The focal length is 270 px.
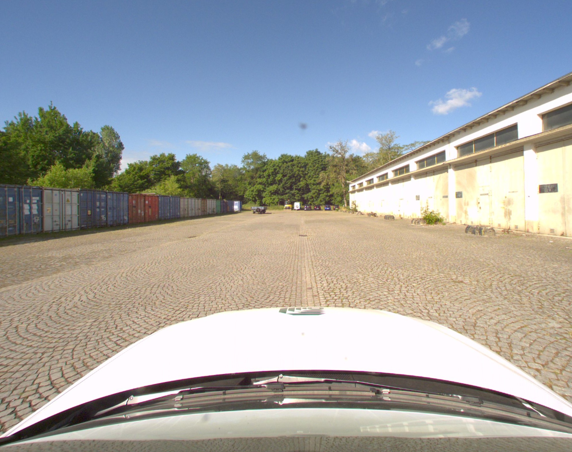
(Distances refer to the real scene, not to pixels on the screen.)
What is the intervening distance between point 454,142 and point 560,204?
7708 millimetres

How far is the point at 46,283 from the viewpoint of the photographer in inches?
244

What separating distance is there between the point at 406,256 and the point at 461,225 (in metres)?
11.1

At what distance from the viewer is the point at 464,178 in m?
15.6

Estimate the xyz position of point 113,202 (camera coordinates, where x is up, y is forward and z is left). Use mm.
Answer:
(1815, 21296, 12989)

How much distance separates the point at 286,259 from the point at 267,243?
3569 millimetres

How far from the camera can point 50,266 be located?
8016mm

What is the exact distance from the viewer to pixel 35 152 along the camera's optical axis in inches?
1459

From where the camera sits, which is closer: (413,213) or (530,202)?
(530,202)

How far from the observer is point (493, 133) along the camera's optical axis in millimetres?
13142

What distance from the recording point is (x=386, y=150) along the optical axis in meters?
56.1

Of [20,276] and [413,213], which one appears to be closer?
[20,276]

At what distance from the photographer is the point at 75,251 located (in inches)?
405

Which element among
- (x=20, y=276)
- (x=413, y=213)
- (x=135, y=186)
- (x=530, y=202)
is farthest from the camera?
(x=135, y=186)

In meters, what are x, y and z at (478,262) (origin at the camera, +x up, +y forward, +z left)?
(-0.85, 6.34, -4.53)

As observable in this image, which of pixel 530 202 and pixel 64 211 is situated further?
pixel 64 211

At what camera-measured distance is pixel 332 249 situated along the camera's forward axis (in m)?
9.57

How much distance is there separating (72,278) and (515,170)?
1648 centimetres

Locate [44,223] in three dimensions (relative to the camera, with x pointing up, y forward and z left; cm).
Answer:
(21, 1567, 1319)

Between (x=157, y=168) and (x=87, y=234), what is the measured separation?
51.8m

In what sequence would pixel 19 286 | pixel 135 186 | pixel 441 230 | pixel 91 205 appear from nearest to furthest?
1. pixel 19 286
2. pixel 441 230
3. pixel 91 205
4. pixel 135 186

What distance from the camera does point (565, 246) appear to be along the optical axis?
7745mm

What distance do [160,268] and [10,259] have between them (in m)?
5.65
